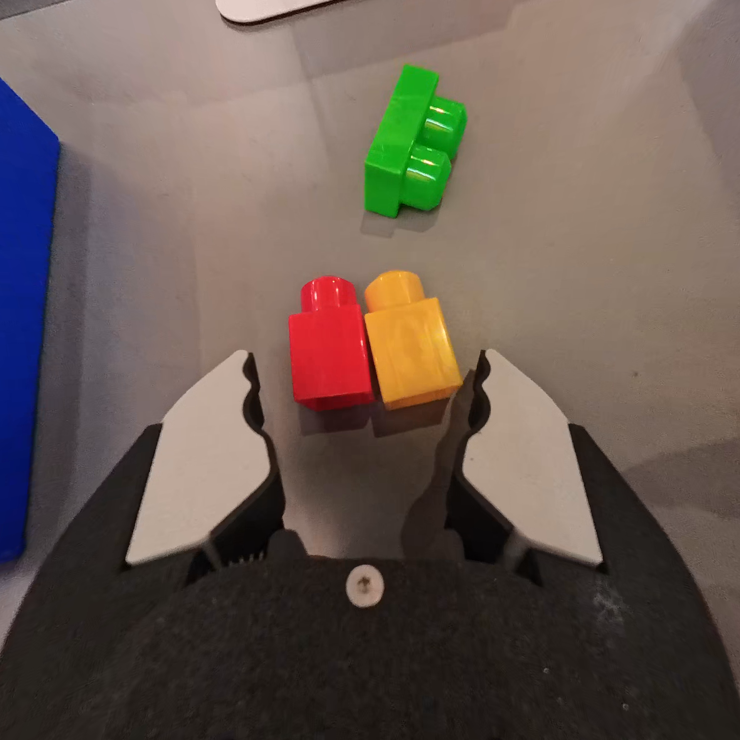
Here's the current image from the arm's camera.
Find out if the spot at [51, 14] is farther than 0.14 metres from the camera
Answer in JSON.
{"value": true}
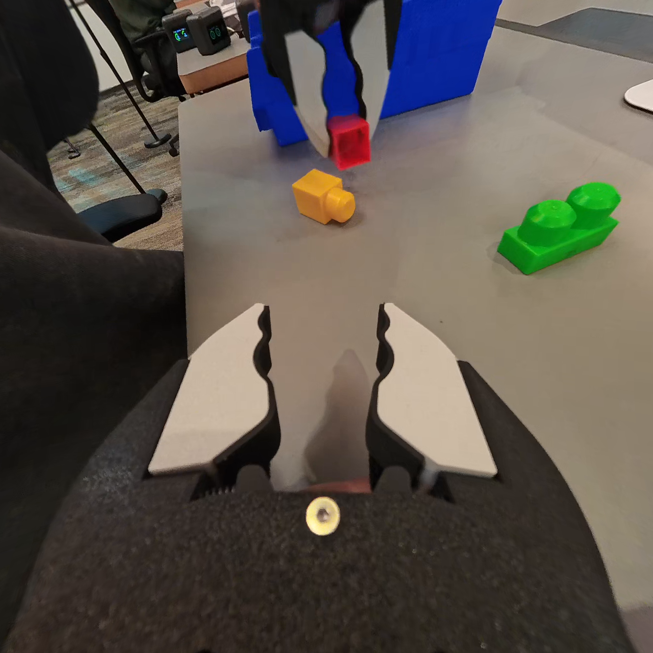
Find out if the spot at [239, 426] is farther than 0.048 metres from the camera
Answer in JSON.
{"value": true}
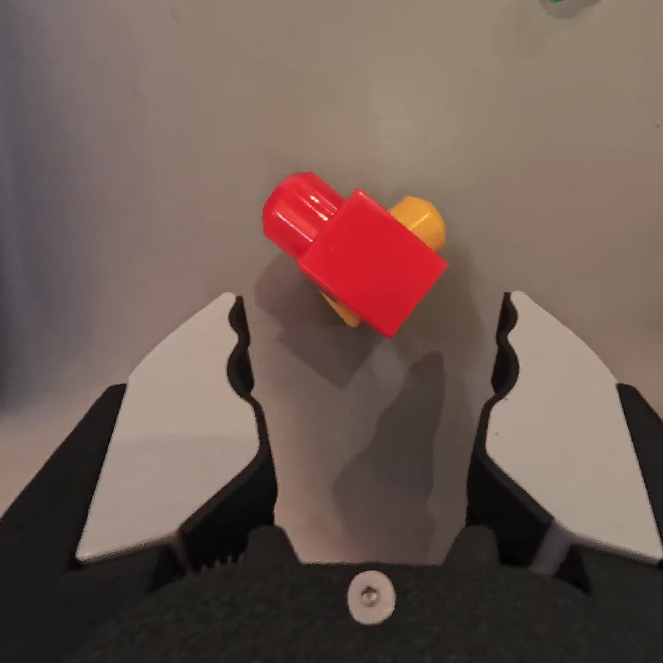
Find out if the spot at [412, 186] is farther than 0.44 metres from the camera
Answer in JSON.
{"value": false}
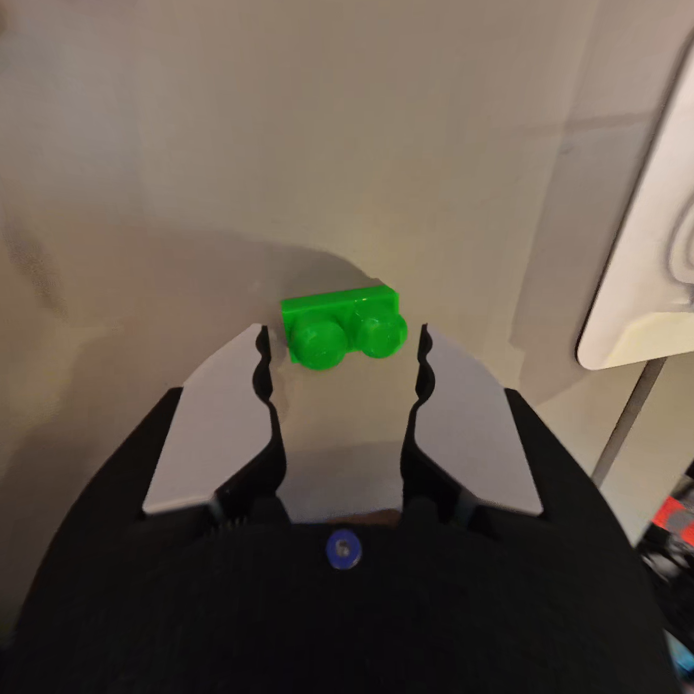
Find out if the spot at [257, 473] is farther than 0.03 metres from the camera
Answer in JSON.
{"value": true}
